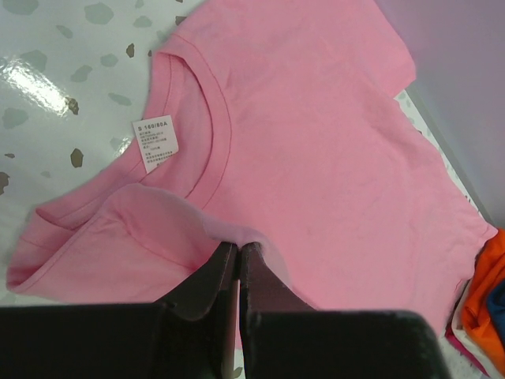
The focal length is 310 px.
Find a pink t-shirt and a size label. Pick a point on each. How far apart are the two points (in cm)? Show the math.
Pink t-shirt: at (301, 151), depth ~ 33.1 cm
Size label: at (155, 133), depth ~ 25.1 cm
Difference in the image plane ~ 13.1 cm
Depth difference = 33.1 - 25.1 = 8.0 cm
Straight-line distance = sqrt(difference in the image plane**2 + depth difference**2) = sqrt(13.1**2 + 8.0**2) = 15.3 cm
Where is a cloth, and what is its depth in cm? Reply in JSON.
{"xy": [490, 270], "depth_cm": 56.4}
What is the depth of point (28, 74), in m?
0.20
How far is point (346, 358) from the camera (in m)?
0.03
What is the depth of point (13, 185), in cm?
20.9
